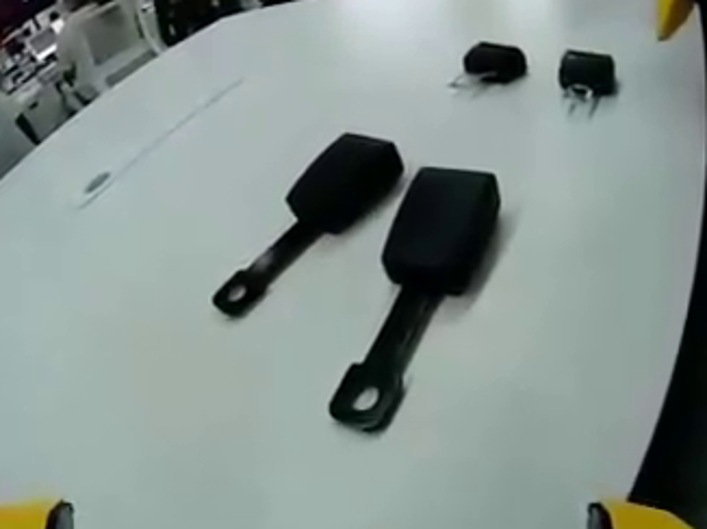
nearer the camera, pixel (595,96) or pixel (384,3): Pixel (595,96)
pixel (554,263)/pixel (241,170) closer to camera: Pixel (554,263)
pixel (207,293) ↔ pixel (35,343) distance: 17.5 cm
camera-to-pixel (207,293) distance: 29.1 cm
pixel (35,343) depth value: 31.3 cm
